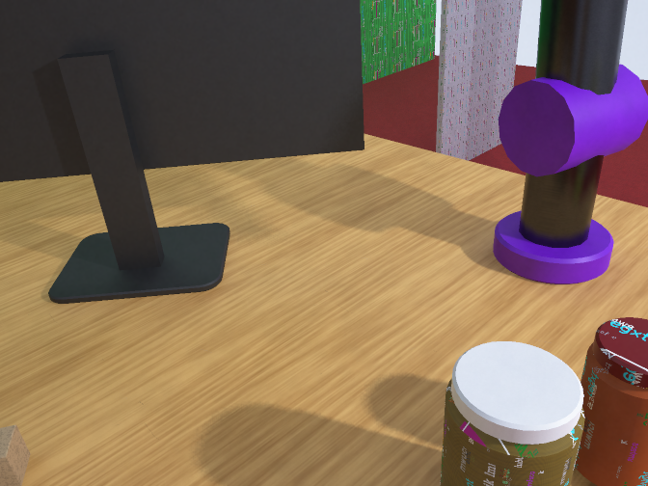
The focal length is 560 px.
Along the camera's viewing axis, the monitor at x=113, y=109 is 24.4 inches out.
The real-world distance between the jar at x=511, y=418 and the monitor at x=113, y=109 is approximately 20.5 inches.
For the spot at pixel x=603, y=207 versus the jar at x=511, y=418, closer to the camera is the jar at x=511, y=418.
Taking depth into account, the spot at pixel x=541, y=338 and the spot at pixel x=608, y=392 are 7.6 inches apart.
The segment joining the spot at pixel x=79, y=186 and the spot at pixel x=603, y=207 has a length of 34.4 inches.
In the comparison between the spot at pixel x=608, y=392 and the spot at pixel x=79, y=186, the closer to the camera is the spot at pixel x=608, y=392.
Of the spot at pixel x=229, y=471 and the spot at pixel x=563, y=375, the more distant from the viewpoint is the spot at pixel x=229, y=471.
